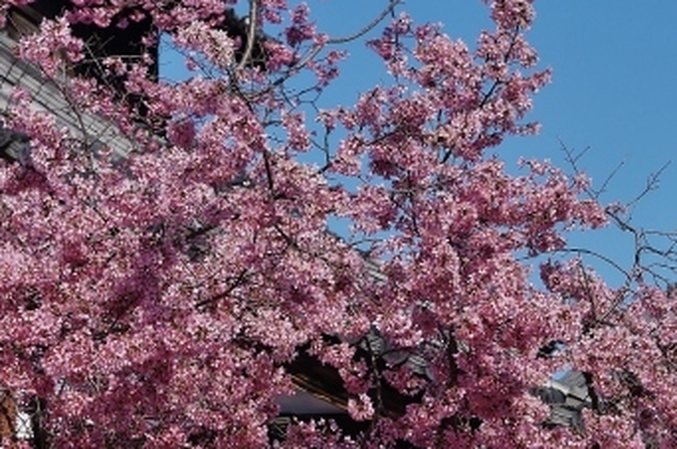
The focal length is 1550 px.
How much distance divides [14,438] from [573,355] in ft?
9.28

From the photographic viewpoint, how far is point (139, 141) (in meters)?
9.91

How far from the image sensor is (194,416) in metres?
7.03

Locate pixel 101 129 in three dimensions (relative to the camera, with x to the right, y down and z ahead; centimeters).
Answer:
(-166, -67, 1079)

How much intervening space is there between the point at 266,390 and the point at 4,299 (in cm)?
152

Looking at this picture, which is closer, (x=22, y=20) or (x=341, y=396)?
(x=341, y=396)

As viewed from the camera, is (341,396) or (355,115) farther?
(341,396)

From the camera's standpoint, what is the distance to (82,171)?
8.40 metres

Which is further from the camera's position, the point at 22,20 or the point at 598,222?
the point at 22,20

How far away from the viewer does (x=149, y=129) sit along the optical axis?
9904 mm

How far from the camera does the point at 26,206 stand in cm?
687

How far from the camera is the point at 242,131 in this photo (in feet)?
21.8

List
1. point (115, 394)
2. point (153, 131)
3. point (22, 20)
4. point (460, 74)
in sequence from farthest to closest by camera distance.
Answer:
point (22, 20) > point (153, 131) > point (460, 74) > point (115, 394)

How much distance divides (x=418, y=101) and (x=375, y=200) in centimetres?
52

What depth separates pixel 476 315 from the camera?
670 centimetres

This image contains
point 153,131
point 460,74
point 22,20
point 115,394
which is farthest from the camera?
point 22,20

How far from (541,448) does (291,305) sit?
1.30m

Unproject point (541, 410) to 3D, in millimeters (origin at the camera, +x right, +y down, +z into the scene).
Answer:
(901, 830, 7107)

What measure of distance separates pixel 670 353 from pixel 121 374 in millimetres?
3851

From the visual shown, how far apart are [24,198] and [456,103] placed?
7.26 ft

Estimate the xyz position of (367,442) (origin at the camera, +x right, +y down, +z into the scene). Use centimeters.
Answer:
(13, 106, 764)

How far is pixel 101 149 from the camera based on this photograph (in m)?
9.66

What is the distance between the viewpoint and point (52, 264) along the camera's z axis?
6501 mm
